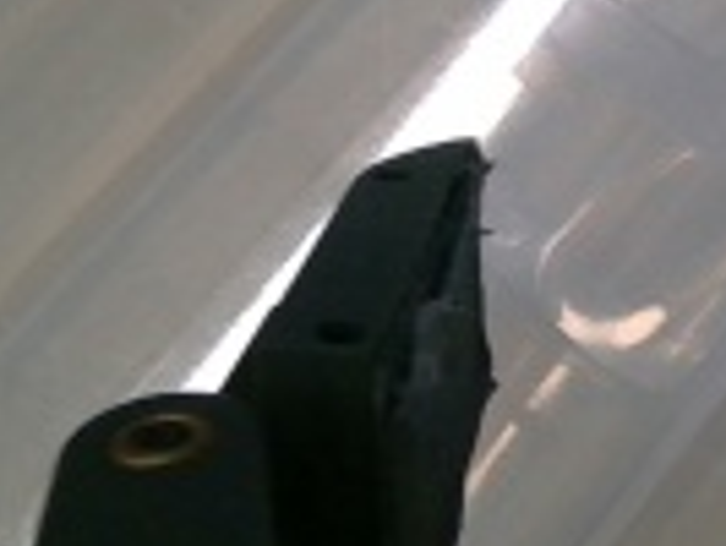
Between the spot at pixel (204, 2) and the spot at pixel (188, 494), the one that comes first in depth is the spot at pixel (188, 494).
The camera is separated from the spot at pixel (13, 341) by 29.7 centimeters.
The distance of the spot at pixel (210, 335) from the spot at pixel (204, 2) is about 8.6 centimeters.
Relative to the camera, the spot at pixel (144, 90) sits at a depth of 30.7 centimeters.
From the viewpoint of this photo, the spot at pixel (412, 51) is 29.3 centimeters away.
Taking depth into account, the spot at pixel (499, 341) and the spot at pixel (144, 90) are 11.0 centimeters apart.
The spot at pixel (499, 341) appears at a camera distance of 26.7 centimeters.
